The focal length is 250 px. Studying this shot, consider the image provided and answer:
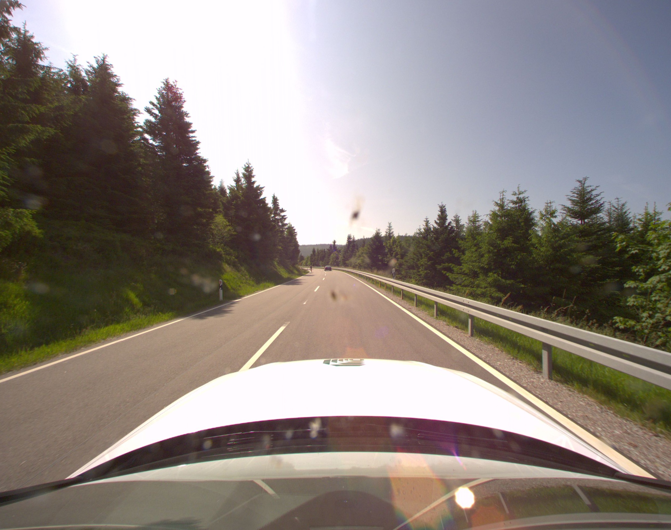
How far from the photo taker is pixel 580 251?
15.9 metres

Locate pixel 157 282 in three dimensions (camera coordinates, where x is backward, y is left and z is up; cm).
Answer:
(-1166, 849, -85)

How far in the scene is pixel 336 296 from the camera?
40.7 feet

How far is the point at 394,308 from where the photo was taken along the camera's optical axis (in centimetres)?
862

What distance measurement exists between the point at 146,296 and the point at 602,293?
21.9 metres

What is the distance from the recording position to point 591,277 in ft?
49.4

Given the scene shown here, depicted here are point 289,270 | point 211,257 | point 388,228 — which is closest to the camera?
point 211,257

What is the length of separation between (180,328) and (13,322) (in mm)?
3466

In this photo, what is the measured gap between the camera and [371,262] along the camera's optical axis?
2013 inches

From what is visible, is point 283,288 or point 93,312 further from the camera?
point 283,288

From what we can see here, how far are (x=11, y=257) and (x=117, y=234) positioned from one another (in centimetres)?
612

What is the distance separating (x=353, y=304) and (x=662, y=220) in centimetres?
955

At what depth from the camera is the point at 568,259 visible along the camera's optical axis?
13.6m

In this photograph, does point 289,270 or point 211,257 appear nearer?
point 211,257

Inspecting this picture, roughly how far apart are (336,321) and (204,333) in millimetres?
3265

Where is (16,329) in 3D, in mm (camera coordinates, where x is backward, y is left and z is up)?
(-5828, 7506, -1502)

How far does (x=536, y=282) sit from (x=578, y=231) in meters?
3.48

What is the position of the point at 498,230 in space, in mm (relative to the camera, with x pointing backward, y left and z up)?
(-15028, -9482, 1928)

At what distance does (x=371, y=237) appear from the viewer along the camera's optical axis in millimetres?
51121

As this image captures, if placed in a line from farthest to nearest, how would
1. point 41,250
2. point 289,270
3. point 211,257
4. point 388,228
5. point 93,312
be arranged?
1. point 388,228
2. point 289,270
3. point 211,257
4. point 41,250
5. point 93,312

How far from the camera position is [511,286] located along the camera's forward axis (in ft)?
45.2

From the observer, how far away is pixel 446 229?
26.6 m

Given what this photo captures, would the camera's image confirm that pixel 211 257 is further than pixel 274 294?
Yes
